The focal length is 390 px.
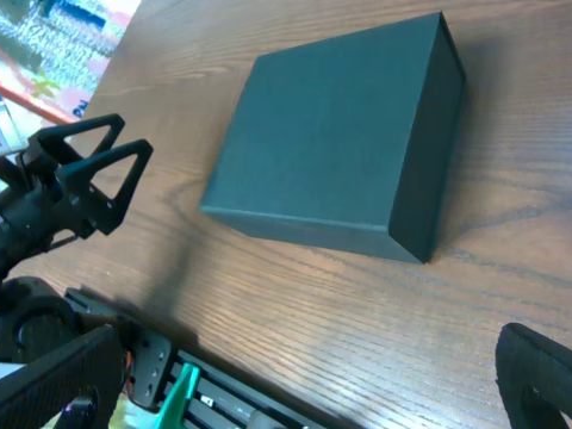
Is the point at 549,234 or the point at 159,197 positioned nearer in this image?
the point at 549,234

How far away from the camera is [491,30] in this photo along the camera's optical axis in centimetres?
34.8

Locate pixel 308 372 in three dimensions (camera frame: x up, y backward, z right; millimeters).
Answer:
(-138, -336, 19)

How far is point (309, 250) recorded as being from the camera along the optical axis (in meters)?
0.383

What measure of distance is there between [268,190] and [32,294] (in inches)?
10.32

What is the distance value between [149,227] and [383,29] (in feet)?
1.368

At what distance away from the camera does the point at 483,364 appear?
0.258 metres

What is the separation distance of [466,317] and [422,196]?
3.70 inches

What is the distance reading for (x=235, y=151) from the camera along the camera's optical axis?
37.4cm

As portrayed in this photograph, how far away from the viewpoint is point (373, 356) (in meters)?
0.306

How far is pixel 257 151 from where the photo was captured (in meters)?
0.354

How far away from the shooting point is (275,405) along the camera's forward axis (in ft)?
1.057

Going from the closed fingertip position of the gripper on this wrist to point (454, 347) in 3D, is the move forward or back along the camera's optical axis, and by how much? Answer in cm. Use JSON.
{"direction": "forward", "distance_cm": 17.8}

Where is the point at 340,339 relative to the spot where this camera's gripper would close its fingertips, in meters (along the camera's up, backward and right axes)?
(-0.072, -0.234, 0.042)

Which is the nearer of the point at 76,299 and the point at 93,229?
the point at 93,229

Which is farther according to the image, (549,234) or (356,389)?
(356,389)

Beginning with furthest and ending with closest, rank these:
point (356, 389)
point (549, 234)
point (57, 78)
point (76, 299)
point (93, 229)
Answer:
point (57, 78)
point (76, 299)
point (93, 229)
point (356, 389)
point (549, 234)

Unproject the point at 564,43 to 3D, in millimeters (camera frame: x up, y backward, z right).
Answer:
(140, -302, 227)

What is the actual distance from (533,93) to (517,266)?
5.70 inches

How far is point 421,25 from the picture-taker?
0.292m

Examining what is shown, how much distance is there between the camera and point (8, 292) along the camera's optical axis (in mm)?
378

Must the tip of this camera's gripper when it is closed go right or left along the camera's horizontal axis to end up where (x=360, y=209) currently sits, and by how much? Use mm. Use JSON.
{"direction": "right", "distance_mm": 47}

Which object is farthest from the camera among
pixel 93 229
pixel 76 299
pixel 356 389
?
pixel 76 299

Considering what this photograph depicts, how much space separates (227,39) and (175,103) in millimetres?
137

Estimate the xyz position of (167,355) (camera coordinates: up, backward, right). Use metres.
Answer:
(-0.148, -0.411, -0.124)

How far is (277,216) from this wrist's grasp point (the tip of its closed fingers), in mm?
218

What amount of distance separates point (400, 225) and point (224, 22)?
22.33 inches
